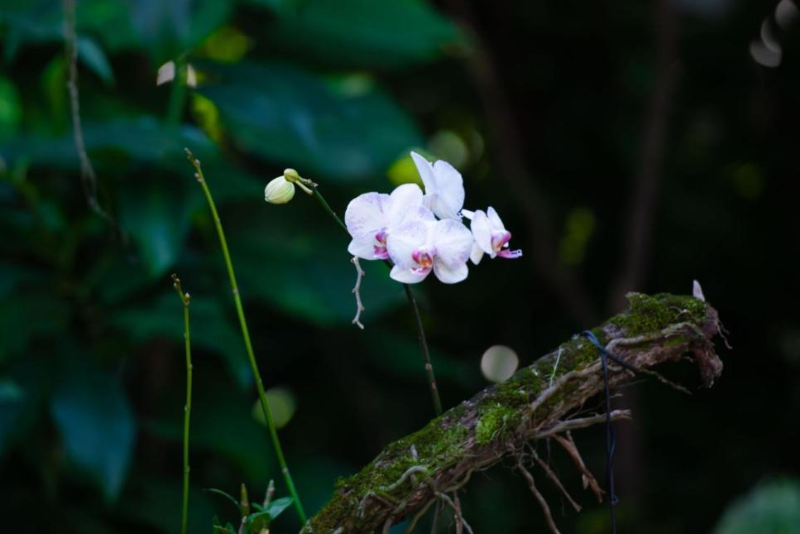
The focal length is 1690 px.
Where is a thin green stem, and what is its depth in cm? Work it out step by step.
Position in the image: (247, 340)
Edge pixels: (187, 150), (301, 521)
Size in pixels = √((301 - 187)² + (521 - 150)²) = 388 px
True size ≈ 37.2 cm
Distance from the camera = focal length × true size / size in pixels = 1690 × 37.2 / 388 = 162.0 cm
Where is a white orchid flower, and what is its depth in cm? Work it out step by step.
Position in the image: (430, 250)
Edge pixels: (389, 253), (472, 247)
Size in pixels = √((472 - 389)² + (253 - 247)²) = 83 px
True size ≈ 7.9 cm
Distance from the camera = focal length × true size / size in pixels = 1690 × 7.9 / 83 = 160.9 cm
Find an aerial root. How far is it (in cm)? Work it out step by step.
Position in the image: (581, 423)
Edge pixels: (530, 435), (630, 411)
Size in pixels = √((630 - 530)² + (435 - 411)²) = 103 px
True size ≈ 9.5 cm
Distance from the camera = focal length × true size / size in pixels = 1690 × 9.5 / 103 = 155.9 cm
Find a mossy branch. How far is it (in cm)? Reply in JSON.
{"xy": [509, 420], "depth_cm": 155.5}
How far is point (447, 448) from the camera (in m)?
1.555
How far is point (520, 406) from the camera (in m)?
1.567
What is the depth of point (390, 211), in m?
1.615
